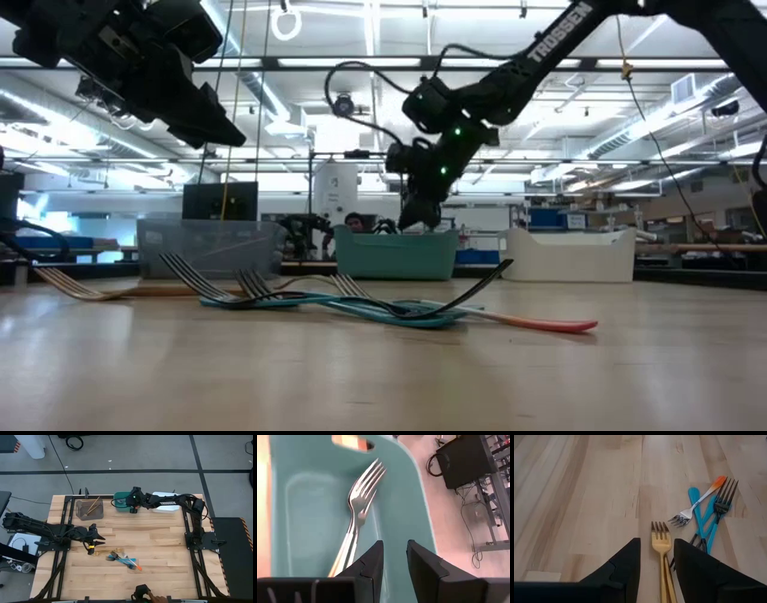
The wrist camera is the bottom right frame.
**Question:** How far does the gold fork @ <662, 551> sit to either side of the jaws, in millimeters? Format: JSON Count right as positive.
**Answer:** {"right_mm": 16}

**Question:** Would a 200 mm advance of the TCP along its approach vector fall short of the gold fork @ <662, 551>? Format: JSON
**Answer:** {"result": false}

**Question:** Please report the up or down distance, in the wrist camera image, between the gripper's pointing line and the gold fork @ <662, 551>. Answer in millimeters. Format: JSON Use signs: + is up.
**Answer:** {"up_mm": -71}

